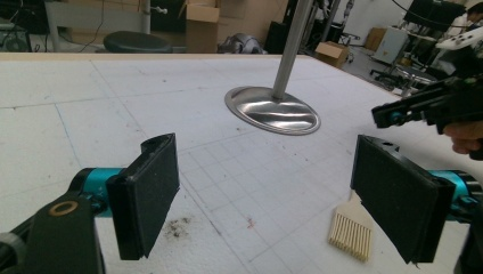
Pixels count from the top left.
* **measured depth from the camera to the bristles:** 20.1 cm
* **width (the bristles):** 3.3 cm
